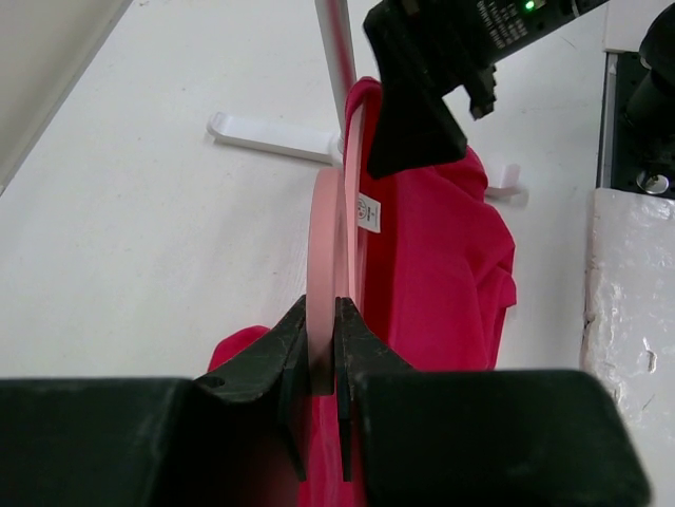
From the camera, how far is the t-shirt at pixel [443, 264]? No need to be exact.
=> 38 centimetres
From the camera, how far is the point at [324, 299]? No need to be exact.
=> 11 centimetres
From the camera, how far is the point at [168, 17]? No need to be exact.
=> 63 centimetres
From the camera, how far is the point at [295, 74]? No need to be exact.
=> 55 centimetres
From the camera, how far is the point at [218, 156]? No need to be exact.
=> 51 centimetres
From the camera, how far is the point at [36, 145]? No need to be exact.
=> 55 centimetres
